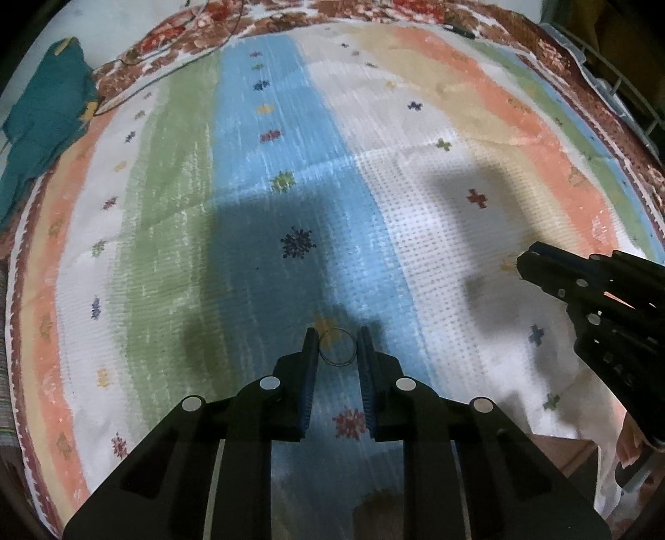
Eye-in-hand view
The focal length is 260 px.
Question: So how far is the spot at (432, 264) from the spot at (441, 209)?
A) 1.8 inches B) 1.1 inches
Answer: A) 1.8 inches

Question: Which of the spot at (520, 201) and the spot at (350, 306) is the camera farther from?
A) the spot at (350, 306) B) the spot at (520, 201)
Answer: B) the spot at (520, 201)

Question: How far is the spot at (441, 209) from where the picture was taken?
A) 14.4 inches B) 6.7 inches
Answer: B) 6.7 inches

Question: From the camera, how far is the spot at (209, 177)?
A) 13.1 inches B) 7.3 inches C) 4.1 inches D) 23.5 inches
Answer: B) 7.3 inches

